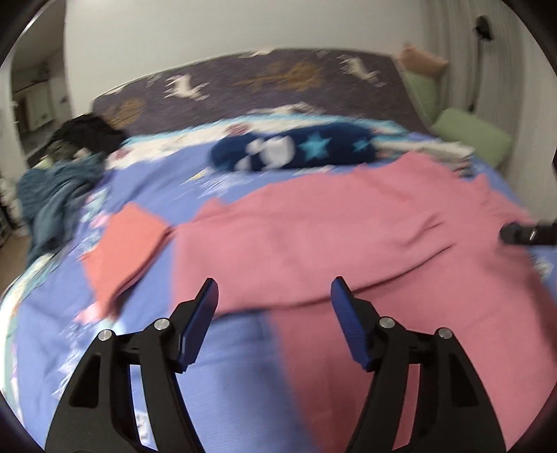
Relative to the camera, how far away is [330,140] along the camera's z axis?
397 millimetres

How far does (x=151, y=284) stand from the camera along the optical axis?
9.15 inches

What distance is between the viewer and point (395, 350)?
5.6cm

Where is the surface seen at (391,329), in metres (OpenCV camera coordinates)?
(0.044, 0.039, 0.067)

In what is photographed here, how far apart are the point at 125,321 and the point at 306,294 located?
0.801 ft

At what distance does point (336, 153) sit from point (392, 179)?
0.452 ft

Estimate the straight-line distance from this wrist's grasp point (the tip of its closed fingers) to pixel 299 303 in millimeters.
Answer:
44

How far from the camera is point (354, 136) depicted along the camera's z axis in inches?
15.26

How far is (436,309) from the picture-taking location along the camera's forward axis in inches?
5.49

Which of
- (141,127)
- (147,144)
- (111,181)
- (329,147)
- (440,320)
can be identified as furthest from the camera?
(141,127)

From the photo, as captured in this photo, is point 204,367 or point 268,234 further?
point 268,234

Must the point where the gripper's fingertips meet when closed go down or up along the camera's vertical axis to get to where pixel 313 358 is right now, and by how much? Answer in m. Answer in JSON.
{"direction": "down", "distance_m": 0.055}

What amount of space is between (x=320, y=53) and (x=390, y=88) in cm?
44.5

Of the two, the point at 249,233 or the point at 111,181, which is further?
the point at 111,181

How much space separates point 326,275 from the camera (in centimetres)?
18.2

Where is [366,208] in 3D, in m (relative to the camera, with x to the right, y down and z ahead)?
(0.112, -0.023, 0.252)

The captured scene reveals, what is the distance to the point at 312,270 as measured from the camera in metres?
0.187

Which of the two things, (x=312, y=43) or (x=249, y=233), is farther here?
(x=312, y=43)

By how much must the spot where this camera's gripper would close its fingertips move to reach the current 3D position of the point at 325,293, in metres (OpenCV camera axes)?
(0.040, 0.020, 0.036)

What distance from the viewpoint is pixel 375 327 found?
0.071m

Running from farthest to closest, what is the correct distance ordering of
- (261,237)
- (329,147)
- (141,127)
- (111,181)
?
(141,127), (111,181), (329,147), (261,237)

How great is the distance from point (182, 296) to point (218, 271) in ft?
0.142

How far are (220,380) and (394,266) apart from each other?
0.180 meters

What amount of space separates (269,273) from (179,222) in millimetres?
197

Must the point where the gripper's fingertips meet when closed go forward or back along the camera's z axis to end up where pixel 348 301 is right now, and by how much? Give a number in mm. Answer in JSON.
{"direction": "back", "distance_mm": 41}

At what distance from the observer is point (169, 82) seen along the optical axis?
0.862 meters

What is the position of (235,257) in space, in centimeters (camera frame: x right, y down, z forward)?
(-4.0, 3.0, 20.5)
